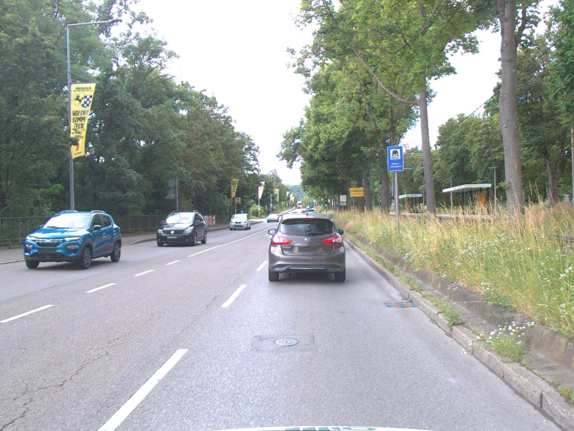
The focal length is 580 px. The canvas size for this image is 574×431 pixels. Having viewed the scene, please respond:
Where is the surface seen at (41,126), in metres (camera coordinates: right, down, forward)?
(-10.26, -3.53, 24.40)

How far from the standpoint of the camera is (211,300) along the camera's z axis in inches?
407

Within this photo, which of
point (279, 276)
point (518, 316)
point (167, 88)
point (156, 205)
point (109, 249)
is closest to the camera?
point (518, 316)

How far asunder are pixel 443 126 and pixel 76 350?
6935 centimetres

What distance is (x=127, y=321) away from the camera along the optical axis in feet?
27.1

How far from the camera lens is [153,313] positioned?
8.93 m

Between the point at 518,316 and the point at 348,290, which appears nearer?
the point at 518,316

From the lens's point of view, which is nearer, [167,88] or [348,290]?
[348,290]

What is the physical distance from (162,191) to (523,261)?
139 ft

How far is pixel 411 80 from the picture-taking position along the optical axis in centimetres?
1719

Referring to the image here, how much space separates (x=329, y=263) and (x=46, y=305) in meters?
5.62

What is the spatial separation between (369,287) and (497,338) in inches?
261

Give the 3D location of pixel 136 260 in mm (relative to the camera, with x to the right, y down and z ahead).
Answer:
(-4884, 1389, 18886)

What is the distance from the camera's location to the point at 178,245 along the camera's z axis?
27.3 metres

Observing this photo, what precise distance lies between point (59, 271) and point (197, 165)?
3598cm

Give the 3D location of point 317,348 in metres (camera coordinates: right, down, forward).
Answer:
(0.36, 1.49, 6.84)

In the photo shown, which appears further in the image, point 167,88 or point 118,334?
point 167,88

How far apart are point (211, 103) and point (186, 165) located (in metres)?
20.0

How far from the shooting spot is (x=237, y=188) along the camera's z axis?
256 ft

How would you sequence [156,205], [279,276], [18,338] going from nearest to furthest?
1. [18,338]
2. [279,276]
3. [156,205]

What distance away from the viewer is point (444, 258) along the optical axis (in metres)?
10.8

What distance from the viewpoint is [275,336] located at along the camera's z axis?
7.43m

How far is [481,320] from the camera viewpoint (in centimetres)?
750
